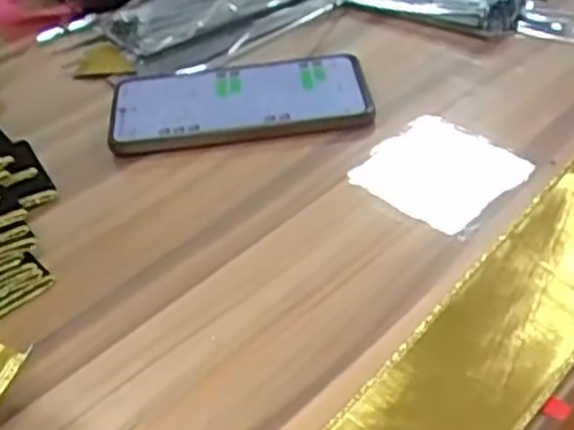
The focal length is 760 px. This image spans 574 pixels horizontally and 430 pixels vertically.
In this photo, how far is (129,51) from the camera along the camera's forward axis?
23.28 inches

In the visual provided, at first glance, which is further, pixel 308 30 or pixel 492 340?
pixel 308 30

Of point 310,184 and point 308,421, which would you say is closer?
point 308,421

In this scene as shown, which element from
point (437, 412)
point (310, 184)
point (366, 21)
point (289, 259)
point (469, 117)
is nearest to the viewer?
point (437, 412)

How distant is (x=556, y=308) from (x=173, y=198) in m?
0.23

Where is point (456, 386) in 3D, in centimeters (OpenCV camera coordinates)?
(7.1, 7.2, 31.8)

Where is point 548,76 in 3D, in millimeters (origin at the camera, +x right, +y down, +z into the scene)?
(176, -94, 509)

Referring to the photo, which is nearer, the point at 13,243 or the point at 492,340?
the point at 492,340

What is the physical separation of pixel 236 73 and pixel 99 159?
11.9 cm

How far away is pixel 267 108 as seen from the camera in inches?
19.48

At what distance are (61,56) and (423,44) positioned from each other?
0.28m

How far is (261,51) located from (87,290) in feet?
0.88

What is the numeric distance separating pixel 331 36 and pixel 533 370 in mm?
373

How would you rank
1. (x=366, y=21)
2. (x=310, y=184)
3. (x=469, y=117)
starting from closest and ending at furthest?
(x=310, y=184) < (x=469, y=117) < (x=366, y=21)

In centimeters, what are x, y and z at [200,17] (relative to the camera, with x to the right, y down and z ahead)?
(-6.7, -15.4, 59.5)

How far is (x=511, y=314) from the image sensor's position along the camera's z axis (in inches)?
13.22

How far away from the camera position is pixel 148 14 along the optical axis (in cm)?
60.5

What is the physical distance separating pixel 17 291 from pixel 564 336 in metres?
0.27

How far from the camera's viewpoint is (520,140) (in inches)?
19.70

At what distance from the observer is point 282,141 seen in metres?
0.47

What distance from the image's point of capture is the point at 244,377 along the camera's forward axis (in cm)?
34.4

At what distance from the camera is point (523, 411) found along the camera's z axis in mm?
311

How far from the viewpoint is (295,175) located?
45.0 cm
